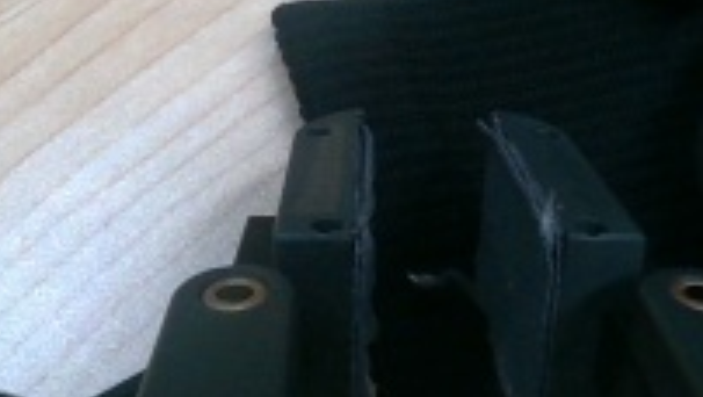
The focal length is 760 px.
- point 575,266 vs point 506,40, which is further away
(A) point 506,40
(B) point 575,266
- A
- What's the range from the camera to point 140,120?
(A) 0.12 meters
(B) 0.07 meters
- A
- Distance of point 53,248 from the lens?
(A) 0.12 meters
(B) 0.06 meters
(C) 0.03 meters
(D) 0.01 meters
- A
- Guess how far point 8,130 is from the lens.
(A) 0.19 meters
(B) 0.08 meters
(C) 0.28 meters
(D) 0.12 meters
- D
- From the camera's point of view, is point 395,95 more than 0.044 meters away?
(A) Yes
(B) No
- A
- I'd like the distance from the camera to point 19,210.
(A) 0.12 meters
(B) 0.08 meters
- A
